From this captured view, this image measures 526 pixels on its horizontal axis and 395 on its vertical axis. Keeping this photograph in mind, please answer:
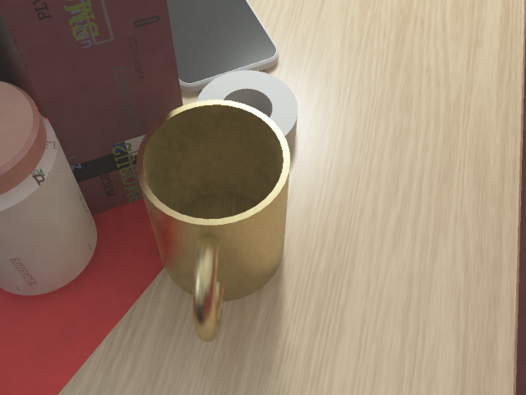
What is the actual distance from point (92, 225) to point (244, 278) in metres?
0.091

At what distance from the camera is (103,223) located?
14.26 inches

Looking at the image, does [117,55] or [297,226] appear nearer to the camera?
[117,55]

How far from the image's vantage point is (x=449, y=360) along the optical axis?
32.1 centimetres

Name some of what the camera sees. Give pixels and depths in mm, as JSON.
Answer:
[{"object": "mug", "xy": [216, 182], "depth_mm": 360}]

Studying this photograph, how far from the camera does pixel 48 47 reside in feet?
0.844

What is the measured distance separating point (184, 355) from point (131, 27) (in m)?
0.164

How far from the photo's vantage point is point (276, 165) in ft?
1.023

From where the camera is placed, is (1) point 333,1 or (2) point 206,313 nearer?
(2) point 206,313

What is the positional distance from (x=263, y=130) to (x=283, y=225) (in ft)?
0.159

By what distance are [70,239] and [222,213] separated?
3.48 inches

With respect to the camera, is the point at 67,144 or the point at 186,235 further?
the point at 67,144

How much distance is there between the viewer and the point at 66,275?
1.080ft

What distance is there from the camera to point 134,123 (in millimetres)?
315

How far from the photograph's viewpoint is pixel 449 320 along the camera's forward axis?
1.090 ft

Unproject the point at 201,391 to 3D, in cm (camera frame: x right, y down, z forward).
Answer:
(-3.1, 9.7, 31.2)

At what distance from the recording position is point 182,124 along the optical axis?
0.308m

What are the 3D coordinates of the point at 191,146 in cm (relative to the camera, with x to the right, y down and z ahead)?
(-3.7, -2.6, 32.6)
